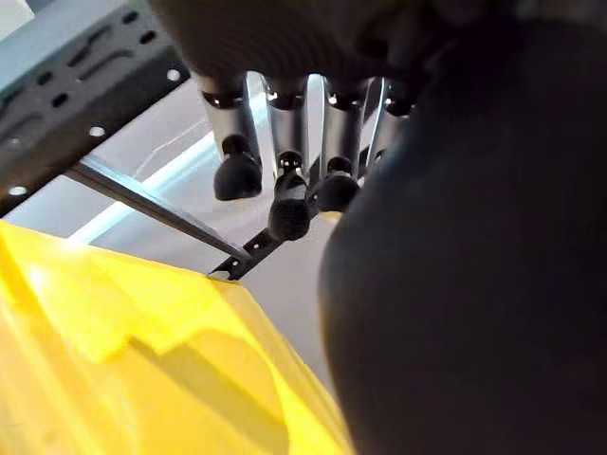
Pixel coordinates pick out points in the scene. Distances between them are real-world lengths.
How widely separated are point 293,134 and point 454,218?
8.9cm

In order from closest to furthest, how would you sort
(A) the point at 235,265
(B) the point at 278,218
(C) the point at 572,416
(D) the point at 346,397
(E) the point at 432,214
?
(C) the point at 572,416
(E) the point at 432,214
(D) the point at 346,397
(B) the point at 278,218
(A) the point at 235,265

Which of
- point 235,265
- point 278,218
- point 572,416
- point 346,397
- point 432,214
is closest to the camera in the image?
point 572,416

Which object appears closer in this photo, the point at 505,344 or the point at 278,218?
the point at 505,344

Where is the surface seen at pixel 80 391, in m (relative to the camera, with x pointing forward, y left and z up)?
(0.124, 0.094, -0.061)

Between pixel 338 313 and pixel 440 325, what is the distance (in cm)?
3.6

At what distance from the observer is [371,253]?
80 millimetres

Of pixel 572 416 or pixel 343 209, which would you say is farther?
pixel 343 209

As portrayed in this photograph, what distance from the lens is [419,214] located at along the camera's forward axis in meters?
0.069

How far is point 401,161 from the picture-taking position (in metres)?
0.074

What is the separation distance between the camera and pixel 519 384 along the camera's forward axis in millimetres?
51

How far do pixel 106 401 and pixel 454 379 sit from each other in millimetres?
144

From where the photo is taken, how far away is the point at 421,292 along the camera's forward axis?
0.220 ft

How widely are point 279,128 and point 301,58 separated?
6.4 cm

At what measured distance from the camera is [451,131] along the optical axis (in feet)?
0.207

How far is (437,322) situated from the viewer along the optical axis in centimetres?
6.3

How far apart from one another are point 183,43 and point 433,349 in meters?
0.088

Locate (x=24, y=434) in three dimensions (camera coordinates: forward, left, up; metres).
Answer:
(0.097, 0.093, -0.063)

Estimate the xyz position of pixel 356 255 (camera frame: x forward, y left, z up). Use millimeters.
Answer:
(85, -14, -3)

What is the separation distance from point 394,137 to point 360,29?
0.042 meters

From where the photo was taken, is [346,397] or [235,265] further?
[235,265]

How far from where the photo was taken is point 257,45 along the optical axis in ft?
0.214

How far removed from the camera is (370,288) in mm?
81
